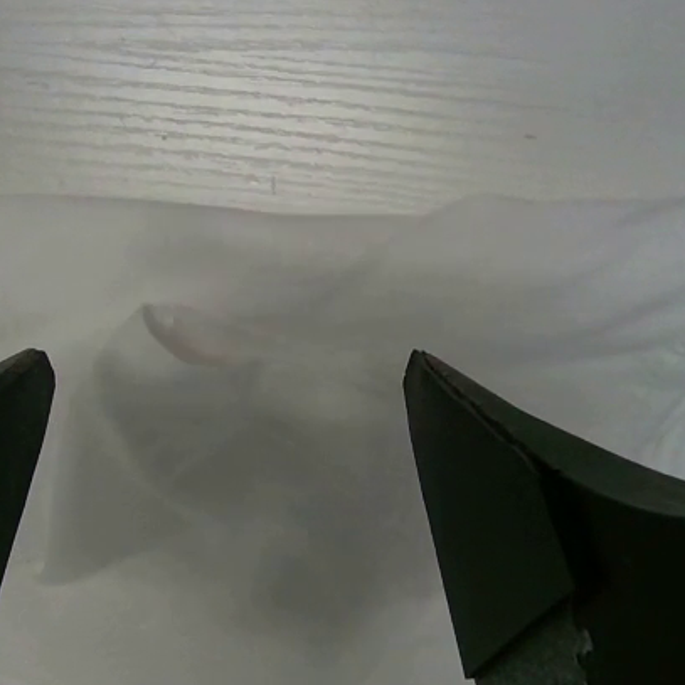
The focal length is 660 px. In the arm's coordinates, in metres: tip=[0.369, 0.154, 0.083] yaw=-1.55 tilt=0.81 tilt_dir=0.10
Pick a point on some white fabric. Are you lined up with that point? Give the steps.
White fabric: pixel (226, 534)
Spot straight below the gripper: (251, 330)
Gap right in the picture ≈ -0.007 m
Gap up in the picture ≈ -0.071 m
Picture right, in the arm's axes = (cos(yaw), sin(yaw)) = (cos(-1.55), sin(-1.55)) = (0.021, -1.000)
Picture up, in the arm's axes = (-sin(yaw), cos(yaw)) = (1.000, 0.021)
Move = gap right * picture right + gap up * picture up = -0.007 * (0.021, -1.000) + (-0.071) * (1.000, 0.021) = (-0.071, 0.006) m
Target = tip + move = (0.369, 0.154) + (-0.071, 0.006) = (0.298, 0.160) m
Distance to move = sqrt((-0.071)^2 + 0.006^2) = 0.071 m
Lined up (within 0.02 m)? 0.071 >= 0.02, so no
